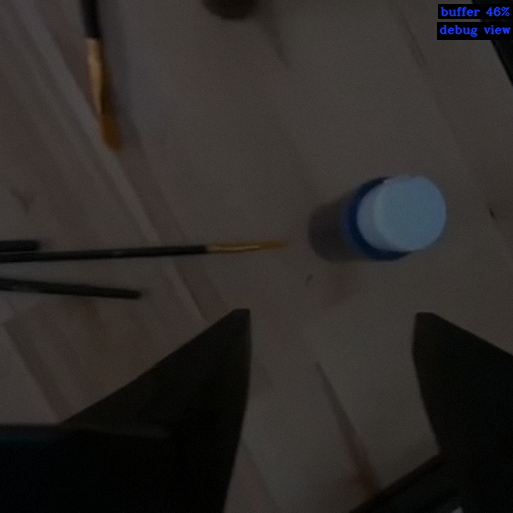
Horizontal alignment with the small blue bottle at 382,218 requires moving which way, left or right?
right
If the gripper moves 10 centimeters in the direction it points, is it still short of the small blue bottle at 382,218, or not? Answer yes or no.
no
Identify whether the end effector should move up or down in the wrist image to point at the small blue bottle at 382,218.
up
